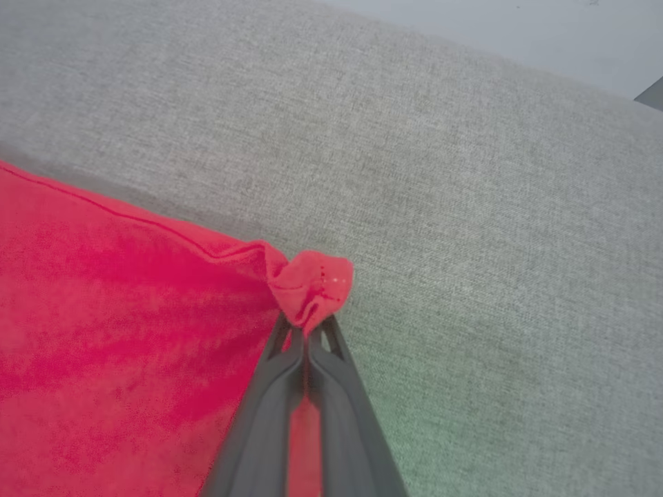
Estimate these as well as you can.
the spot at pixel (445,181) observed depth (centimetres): 17
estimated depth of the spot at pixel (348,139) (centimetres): 17
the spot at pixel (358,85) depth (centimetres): 19
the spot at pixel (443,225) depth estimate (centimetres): 17
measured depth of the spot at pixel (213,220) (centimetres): 15
